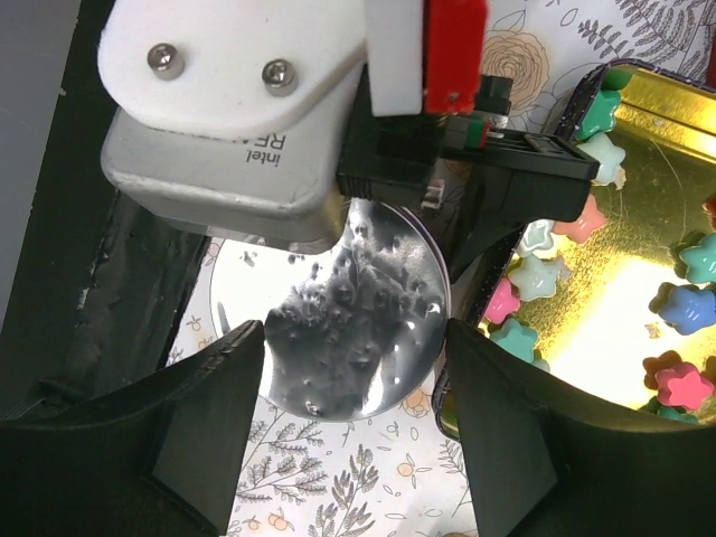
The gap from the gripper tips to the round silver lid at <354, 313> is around 0.2 inches.
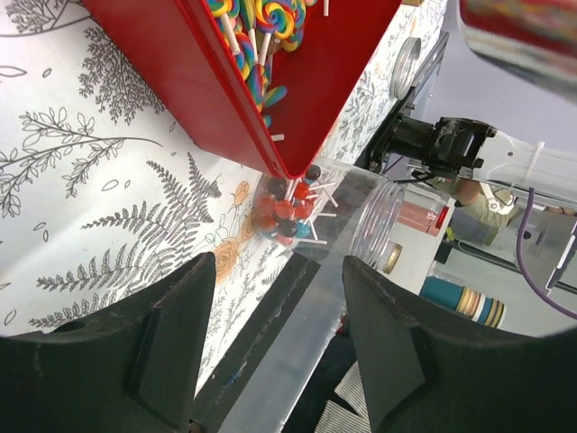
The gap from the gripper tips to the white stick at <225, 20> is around 4.3 inches.
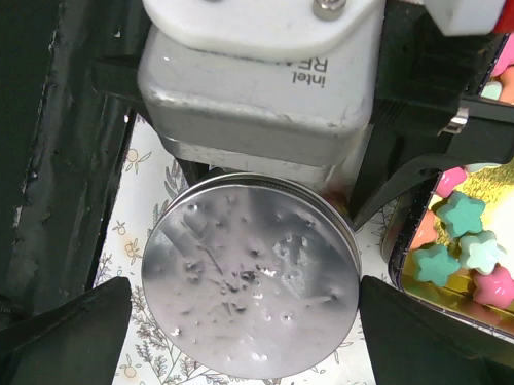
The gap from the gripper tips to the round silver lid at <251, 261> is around 0.4 inches.
